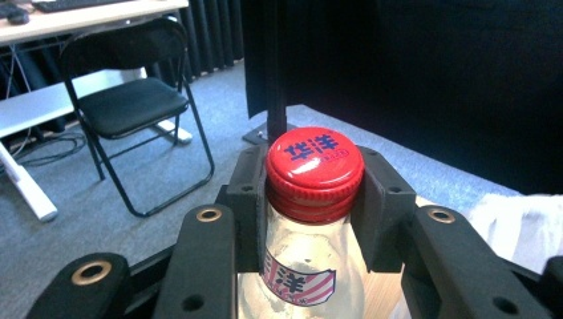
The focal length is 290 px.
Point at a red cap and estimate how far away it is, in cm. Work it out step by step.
Pixel: (314, 160)
Endpoints: (268, 176), (361, 176)
Size in pixels = 361 - 268 = 93 px
Actual size ≈ 2.8 cm
Depth = focal length · actual size / size in pixels = 290 · 2.8 / 93 = 8.7 cm
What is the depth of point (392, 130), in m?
1.391
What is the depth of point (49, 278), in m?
1.050
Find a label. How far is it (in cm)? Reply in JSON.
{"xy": [303, 289], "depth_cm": 9.6}
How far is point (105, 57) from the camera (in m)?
0.913
